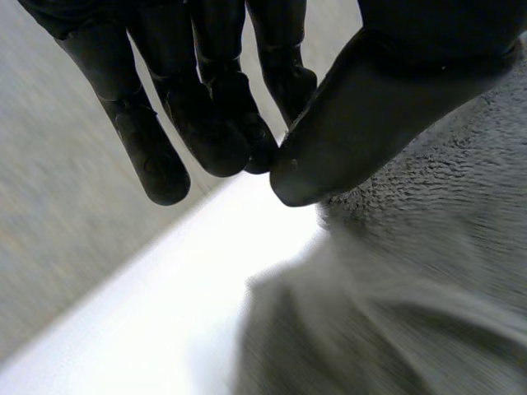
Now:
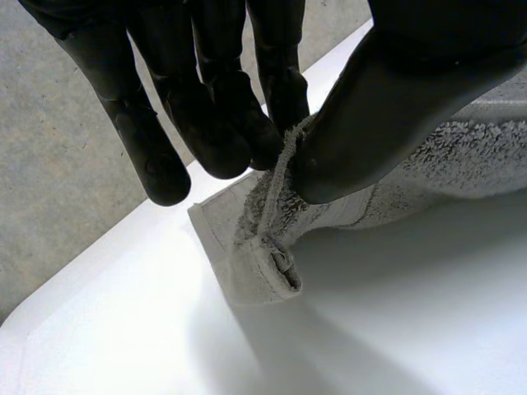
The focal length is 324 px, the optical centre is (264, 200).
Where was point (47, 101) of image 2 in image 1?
[5, 169]
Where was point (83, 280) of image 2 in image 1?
[28, 384]
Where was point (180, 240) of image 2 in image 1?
[145, 344]
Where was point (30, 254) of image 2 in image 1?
out of view
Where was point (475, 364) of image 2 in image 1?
out of view
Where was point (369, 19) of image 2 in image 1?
hidden
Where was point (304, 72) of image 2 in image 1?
hidden
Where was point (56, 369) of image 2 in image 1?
out of view
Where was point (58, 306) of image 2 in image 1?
out of view
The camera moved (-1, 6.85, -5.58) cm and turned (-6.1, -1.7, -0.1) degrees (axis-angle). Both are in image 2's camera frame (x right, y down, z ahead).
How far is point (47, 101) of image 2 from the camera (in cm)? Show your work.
Match in image 1: (5, 169)
Lens distortion: small
With the camera's turn undone = (5, 169) rotated by (6.1, 1.7, 0.1) degrees = (17, 134)
Parallax in y = 134 − 101 = 33 px
Pixels from centre = 134 − 200 = -66 px
Depth = (focal length × move down − pixels from centre × move ahead) / parallax = (324 × 6.85 − (-66) × (-5.58)) / 33 = (2219.4 − 368.28) / 33 = 1851.12 / 33 = 56.1 cm
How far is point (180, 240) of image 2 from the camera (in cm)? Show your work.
Match in image 1: (145, 344)
Lens distortion: small
With the camera's turn undone = (145, 344) rotated by (6.1, 1.7, 0.1) degrees = (160, 303)
Parallax in y = 303 − 240 = 63 px
Pixels from centre = 303 − 200 = 103 px
Depth = (focal length × move down − pixels from centre × move ahead) / parallax = (324 × 6.85 − 103 × (-5.58)) / 63 = (2219.4 − (-574.74)) / 63 = 2794.14 / 63 = 44.4 cm
